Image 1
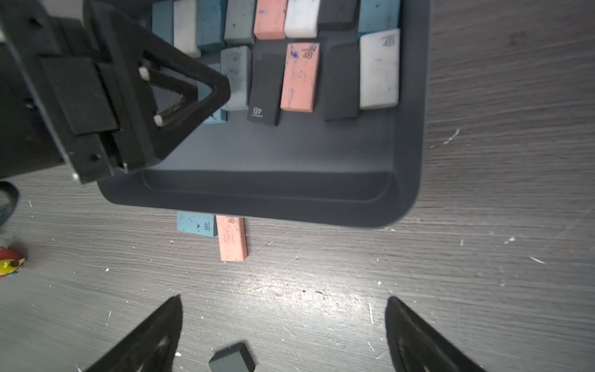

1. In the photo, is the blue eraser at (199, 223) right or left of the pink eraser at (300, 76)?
left
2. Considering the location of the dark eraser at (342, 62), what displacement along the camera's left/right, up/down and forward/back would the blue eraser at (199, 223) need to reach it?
4.9 in right, 4.6 in up, 2.1 in back
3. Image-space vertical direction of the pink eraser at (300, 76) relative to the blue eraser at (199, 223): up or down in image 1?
up
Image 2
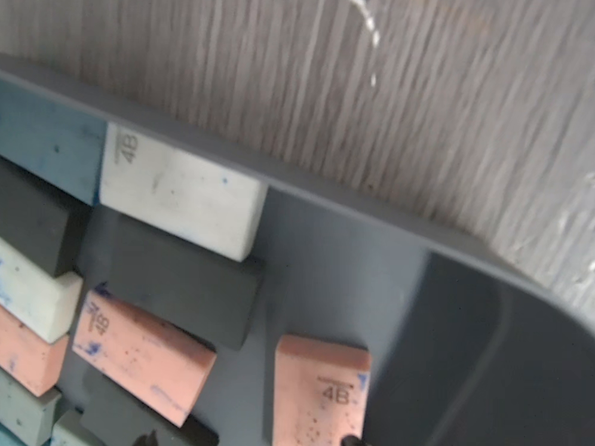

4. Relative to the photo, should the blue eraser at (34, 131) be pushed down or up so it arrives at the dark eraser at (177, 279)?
down
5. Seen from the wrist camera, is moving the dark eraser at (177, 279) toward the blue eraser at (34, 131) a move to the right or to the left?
left
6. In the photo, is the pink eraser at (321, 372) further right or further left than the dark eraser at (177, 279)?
right
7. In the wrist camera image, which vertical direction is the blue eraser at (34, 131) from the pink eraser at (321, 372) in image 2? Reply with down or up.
up
